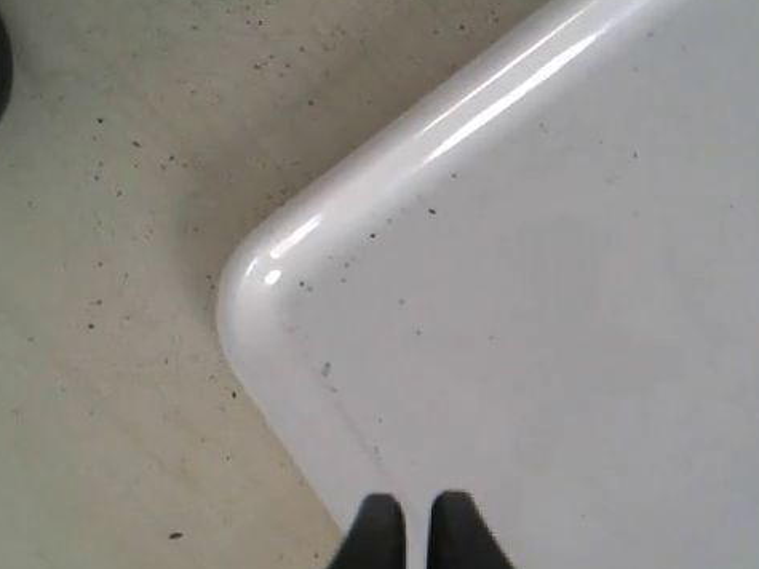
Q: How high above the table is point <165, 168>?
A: Approx. 0.0 in
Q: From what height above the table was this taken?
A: Approx. 9.1 in
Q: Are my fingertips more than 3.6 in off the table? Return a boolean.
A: True
